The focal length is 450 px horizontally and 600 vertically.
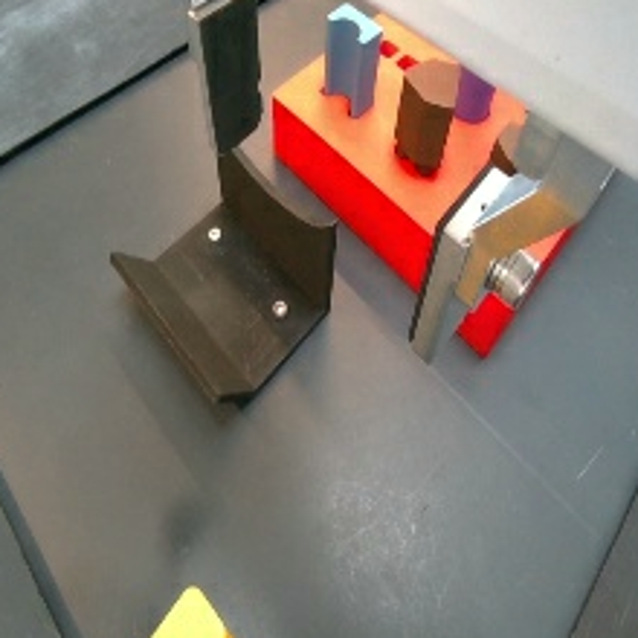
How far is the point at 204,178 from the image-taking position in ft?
1.31

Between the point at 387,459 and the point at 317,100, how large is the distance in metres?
0.22

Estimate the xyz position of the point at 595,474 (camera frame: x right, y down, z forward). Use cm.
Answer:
(18.1, 7.6, 30.2)

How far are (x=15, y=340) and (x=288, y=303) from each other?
202mm

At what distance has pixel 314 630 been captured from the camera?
25.6cm

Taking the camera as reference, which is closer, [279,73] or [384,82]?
[384,82]

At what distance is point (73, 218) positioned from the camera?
14.71 inches

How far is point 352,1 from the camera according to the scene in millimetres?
532

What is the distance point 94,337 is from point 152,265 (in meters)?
0.06

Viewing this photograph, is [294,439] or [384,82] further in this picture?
[384,82]

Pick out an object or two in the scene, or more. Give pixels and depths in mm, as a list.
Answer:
- dark fixture (233,291): 342 mm
- brown peg (427,117): 307 mm
- blue peg (352,59): 355 mm

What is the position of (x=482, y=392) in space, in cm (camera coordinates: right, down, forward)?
(11.5, 3.9, 32.4)

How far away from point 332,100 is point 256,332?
0.531ft

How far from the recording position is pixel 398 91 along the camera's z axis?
38.4 cm

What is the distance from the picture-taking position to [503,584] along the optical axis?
10.67 inches

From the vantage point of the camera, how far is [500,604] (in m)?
0.27

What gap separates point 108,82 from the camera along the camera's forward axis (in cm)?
43.6

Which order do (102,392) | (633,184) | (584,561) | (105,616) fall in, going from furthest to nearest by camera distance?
(633,184)
(102,392)
(584,561)
(105,616)
